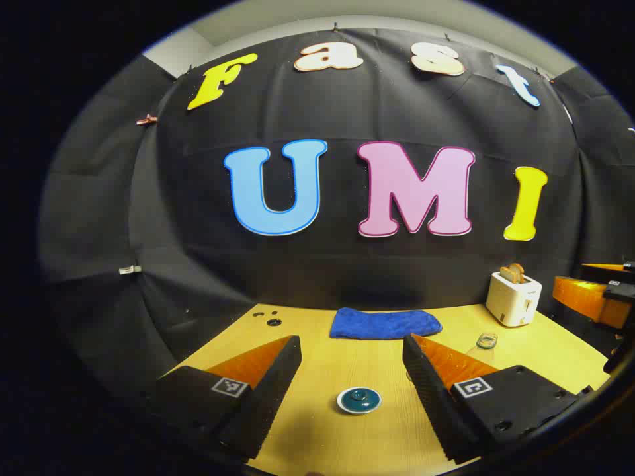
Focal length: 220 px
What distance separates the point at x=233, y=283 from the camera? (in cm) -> 77.5 centimeters
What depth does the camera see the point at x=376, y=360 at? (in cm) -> 44.0 centimeters
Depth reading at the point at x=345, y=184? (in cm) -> 58.4 centimeters
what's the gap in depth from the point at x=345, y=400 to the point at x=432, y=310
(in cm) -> 36.2 centimeters
